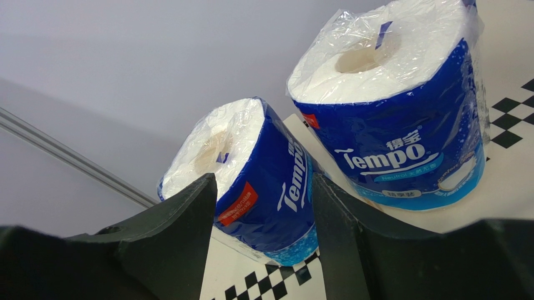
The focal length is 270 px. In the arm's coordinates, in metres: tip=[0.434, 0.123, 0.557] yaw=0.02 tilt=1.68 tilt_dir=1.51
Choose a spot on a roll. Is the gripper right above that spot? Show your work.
Roll: pixel (386, 93)
Going straight down, the gripper lands at: (262, 179)
Offset right in the picture ≈ 0.075 m
Offset up in the picture ≈ 0.012 m
Picture right, in the arm's axes = (cos(yaw), sin(yaw)) = (cos(0.02), sin(0.02)) = (1.000, 0.020)
Picture up, in the arm's axes = (-sin(yaw), cos(yaw)) = (-0.020, 1.000)
Move = offset right * picture right + offset up * picture up = 0.075 * (1.000, 0.020) + 0.012 * (-0.020, 1.000) = (0.075, 0.013) m
Target = tip + move = (0.434, 0.123) + (0.075, 0.013) = (0.509, 0.136) m
Length of the move = sqrt(0.075^2 + 0.013^2) = 0.076 m
Lined up (within 0.02 m)? 0.076 >= 0.02, so no
